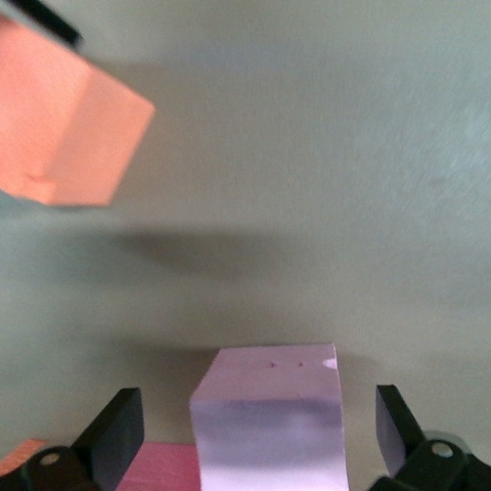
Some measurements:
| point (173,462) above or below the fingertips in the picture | Below. |
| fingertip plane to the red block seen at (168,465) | 1.5 inches. |
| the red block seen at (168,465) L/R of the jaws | Left. |
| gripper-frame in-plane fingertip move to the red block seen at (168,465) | Left by 2.0 inches and down by 2.4 inches. |
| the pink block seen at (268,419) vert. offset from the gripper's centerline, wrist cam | Down by 0.2 inches. |
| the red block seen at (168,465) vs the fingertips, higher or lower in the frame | Lower. |
